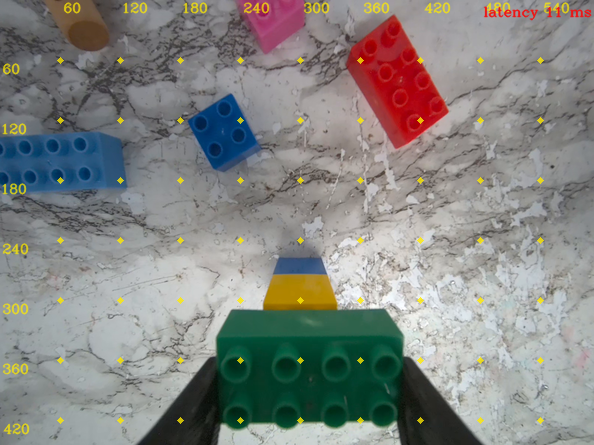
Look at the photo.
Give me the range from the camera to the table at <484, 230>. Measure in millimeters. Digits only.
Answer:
177
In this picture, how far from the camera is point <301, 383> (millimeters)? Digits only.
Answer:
81
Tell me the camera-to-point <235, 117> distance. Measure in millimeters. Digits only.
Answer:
152
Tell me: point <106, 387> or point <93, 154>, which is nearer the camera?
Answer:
point <93, 154>
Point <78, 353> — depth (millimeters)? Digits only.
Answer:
188
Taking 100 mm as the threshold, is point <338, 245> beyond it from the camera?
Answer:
yes
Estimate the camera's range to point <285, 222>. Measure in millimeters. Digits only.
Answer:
178
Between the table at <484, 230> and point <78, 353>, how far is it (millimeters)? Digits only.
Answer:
311
